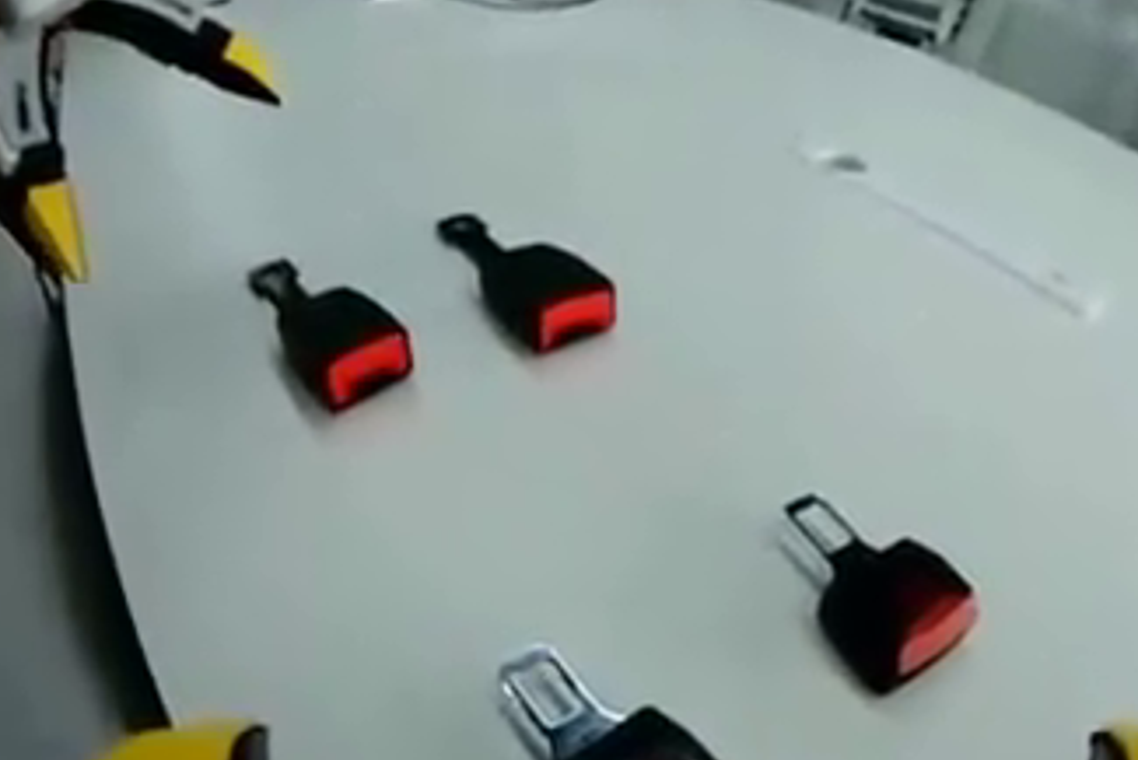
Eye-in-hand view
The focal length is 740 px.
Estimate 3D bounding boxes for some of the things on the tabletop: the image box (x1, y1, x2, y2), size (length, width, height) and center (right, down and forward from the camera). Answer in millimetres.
- black seat belt buckle: [784, 494, 977, 693]; [90, 46, 30]; [108, 73, 255] mm

